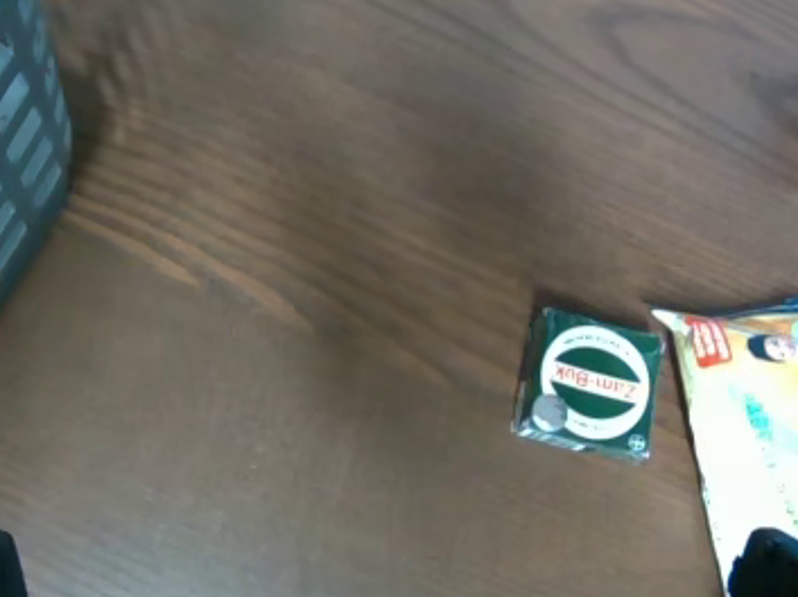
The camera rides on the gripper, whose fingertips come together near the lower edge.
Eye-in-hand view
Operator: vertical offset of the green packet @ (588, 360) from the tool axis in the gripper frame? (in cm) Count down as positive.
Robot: 10.6
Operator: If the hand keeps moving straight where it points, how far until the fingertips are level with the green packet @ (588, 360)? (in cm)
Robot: 24.2
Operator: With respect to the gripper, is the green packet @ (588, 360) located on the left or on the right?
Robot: right
